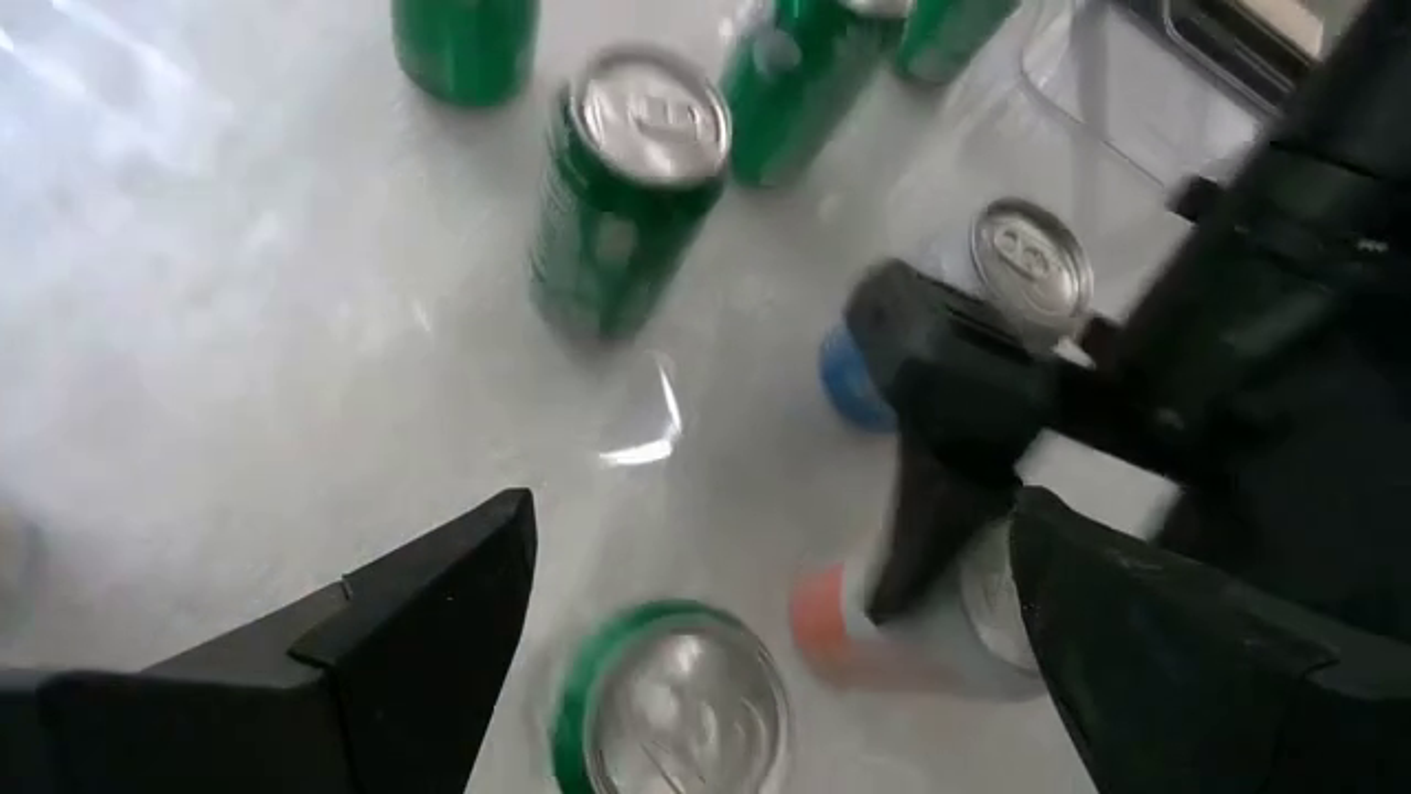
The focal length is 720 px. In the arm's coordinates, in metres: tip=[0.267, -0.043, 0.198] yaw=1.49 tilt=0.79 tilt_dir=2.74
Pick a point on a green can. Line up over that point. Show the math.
Green can: at (673, 704)
Where the gripper would land: (640, 602)
Error right in the image ≈ 0.009 m
Error up in the image ≈ -0.025 m
Image right, in the arm's axes = (cos(yaw), sin(yaw)) = (cos(1.49), sin(1.49)) = (0.081, 0.997)
Image up, in the arm's axes = (-sin(yaw), cos(yaw)) = (-0.997, 0.081)
Move = error right * image right + error up * image up = 0.009 * (0.081, 0.997) + (-0.025) * (-0.997, 0.081) = (0.026, 0.007) m
Goal = tip + move = (0.267, -0.043) + (0.026, 0.007) = (0.293, -0.036) m
Distance to move = sqrt(0.026^2 + 0.007^2) = 0.027 m
Lined up already (within 0.02 m)? 0.027 >= 0.02, so no
